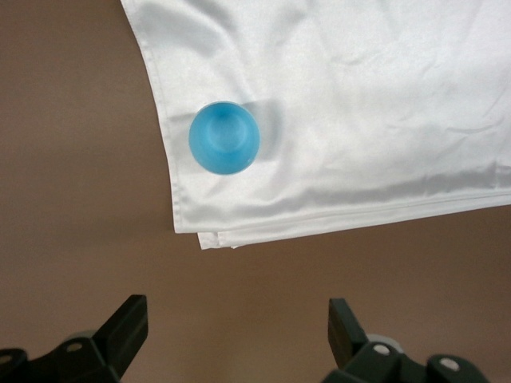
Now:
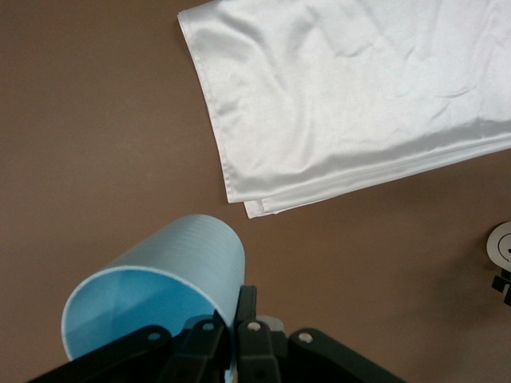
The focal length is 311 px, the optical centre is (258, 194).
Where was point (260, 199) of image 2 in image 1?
[216, 231]
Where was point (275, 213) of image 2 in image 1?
[233, 247]
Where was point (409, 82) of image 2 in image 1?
[420, 107]
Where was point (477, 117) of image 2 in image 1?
[494, 161]
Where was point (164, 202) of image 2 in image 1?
[97, 220]
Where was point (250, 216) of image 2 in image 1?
[203, 247]
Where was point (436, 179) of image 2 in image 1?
[430, 227]
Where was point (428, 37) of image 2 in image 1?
[454, 50]
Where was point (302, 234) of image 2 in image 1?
[263, 272]
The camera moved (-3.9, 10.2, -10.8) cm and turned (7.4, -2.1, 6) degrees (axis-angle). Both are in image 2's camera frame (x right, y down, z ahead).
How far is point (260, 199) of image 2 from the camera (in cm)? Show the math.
In image 1: (216, 231)
Lens distortion: small
Without the rotation = (216, 231) rotated by (-7.4, 2.1, -6) degrees = (233, 276)
Shift in y = 276 - 199 = 77 px
Pixels from centre = 276 - 194 = 82 px
Depth = (focal length * move down - pixels from centre * move ahead) / shift = (311 * 10.2 - 82 * (-10.8)) / 77 = (3172.2 - (-885.6)) / 77 = 4057.8 / 77 = 52.7 cm
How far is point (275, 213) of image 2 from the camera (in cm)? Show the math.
In image 1: (233, 247)
Lens distortion: small
Without the rotation = (233, 247) rotated by (-7.4, 2.1, -6) degrees = (252, 291)
Shift in y = 291 - 213 = 78 px
Pixels from centre = 291 - 194 = 97 px
Depth = (focal length * move down - pixels from centre * move ahead) / shift = (311 * 10.2 - 97 * (-10.8)) / 78 = (3172.2 - (-1047.6)) / 78 = 4219.8 / 78 = 54.1 cm
